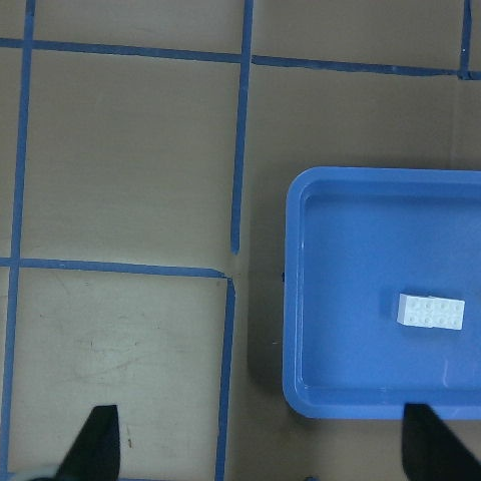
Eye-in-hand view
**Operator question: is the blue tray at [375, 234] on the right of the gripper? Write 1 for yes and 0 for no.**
1

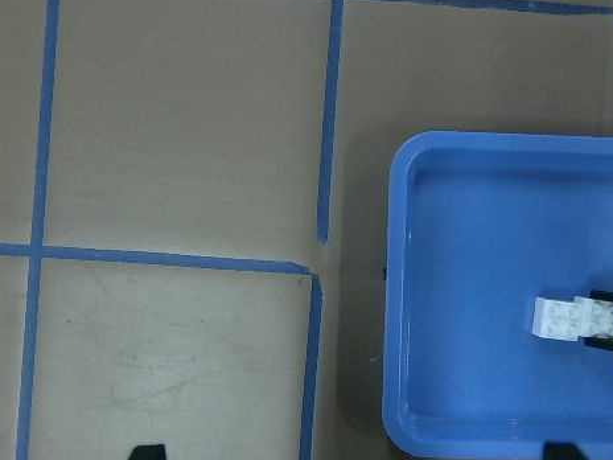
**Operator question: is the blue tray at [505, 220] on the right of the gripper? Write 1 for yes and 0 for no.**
1

